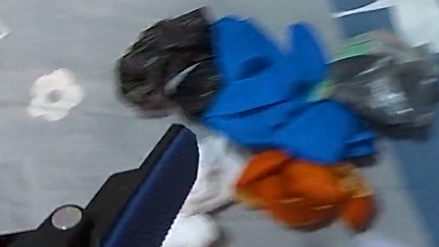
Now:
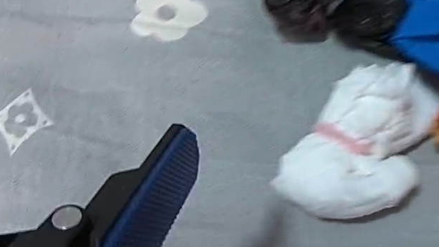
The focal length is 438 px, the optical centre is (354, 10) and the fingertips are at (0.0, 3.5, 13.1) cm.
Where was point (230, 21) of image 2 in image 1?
[100, 102]
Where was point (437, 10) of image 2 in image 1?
[240, 91]
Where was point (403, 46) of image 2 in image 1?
[215, 123]
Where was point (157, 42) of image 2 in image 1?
[47, 121]
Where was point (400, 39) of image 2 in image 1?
[211, 117]
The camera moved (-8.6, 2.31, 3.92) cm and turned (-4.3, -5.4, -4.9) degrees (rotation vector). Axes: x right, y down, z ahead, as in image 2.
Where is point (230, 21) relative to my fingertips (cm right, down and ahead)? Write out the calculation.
Match in image 1: (100, 102)
Lens distortion: too large to triangulate
Depth ≈ 24.4 cm
Right of the camera ≈ -7.1 cm
Down from the camera ≈ 0.7 cm
Offset = (right, down, depth) − fingertips = (-7.1, 0.7, 24.4) − (0.0, 3.5, 13.1) = (-7.1, -2.8, 11.3) cm
Between the fingers? no
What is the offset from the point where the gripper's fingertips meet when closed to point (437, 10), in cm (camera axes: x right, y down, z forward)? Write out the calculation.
Match in image 1: (240, 91)
Lens distortion: small
Without the rotation = (240, 91) rotated by (4.3, 5.4, 4.9) degrees = (279, 48)
Shift in x = 279 − 437 = -158 px
Pixels from centre = 279 − 354 = -75 px
Depth = (focal length × move right − pixels from centre × move ahead) / shift = (438 × (-8.6) − (-75) × 3.92) / (-158) = (-3766.8 − (-294)) / (-158) = -3472.8 / (-158) = 22.0 cm
Right of the camera = (x − centre x) × depth / focal length = (437 − 354) × 22.0 / 438 = 4.2 cm
Down from the camera = (y − centre y) × depth / focal length = (10 − 10) × 22.0 / 438 = 0.0 cm
Offset = (right, down, depth) − fingertips = (4.2, 0.0, 22.0) − (0.0, 3.5, 13.1) = (4.2, -3.5, 8.9) cm
Between the fingers? no
